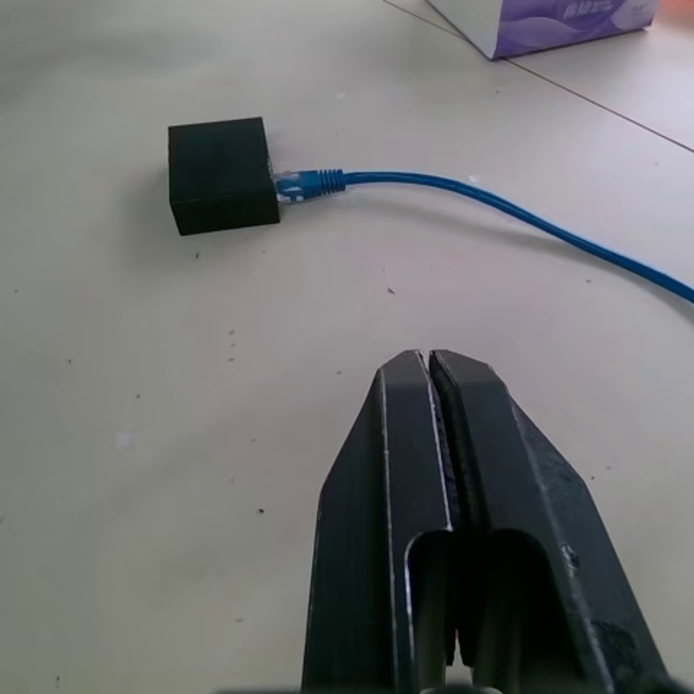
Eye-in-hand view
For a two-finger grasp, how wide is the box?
4.1cm wide.

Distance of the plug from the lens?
About 24.2cm from the camera.

